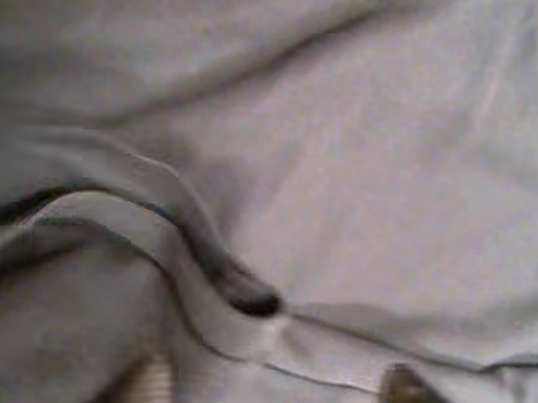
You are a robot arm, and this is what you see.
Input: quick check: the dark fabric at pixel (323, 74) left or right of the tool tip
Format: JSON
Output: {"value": "right"}
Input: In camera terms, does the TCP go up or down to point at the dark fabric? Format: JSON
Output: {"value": "up"}
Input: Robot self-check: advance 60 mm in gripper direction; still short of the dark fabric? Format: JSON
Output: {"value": true}
